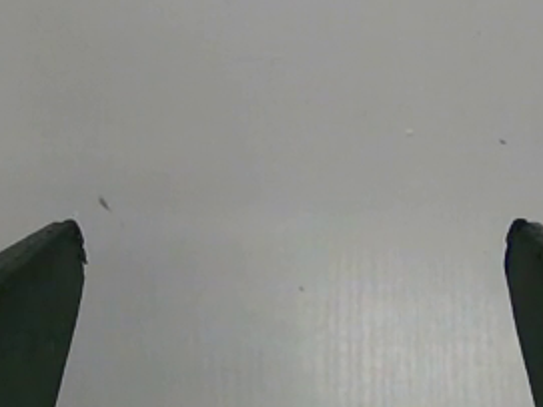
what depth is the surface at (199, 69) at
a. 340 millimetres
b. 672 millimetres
a. 340 millimetres
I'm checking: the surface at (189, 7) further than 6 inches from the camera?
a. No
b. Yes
b. Yes
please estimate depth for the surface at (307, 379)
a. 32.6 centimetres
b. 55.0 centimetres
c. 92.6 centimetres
a. 32.6 centimetres
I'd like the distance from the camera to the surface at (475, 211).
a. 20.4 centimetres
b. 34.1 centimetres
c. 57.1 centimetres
b. 34.1 centimetres
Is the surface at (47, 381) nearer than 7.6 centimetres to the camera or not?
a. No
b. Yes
a. No
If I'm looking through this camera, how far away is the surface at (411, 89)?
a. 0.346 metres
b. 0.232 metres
a. 0.346 metres
